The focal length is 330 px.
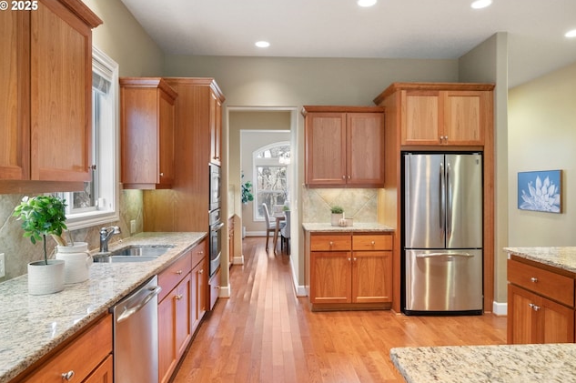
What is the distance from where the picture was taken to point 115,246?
2576 mm

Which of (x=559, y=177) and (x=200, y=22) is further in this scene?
(x=559, y=177)

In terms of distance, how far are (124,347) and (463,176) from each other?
337 cm

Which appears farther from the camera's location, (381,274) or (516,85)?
(516,85)

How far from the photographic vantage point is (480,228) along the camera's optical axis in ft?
11.5

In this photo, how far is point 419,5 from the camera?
9.75 ft

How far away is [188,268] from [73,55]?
1.69 m

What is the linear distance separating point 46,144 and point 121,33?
195 cm

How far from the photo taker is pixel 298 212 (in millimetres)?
4101

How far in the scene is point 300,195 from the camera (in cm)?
412

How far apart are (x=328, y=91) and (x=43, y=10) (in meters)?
3.21

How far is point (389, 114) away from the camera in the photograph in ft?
12.2

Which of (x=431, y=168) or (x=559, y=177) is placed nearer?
(x=431, y=168)

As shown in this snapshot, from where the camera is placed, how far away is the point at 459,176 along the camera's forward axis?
3.46 m

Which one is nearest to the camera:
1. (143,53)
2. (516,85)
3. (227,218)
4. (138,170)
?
(138,170)

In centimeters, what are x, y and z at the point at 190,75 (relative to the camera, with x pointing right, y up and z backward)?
(-120, 143, -405)

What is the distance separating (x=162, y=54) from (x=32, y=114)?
3.06 m

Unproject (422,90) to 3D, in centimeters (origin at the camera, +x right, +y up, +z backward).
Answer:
(142, 107, -348)

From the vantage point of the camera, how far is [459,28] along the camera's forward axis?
3.42m

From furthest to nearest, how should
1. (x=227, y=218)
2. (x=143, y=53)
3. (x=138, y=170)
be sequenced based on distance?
(x=227, y=218) > (x=143, y=53) > (x=138, y=170)

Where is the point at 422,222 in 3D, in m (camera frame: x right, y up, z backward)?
(1.42, -0.33, -3.46)

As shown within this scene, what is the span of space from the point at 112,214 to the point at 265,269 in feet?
10.6

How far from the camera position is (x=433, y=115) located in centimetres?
349
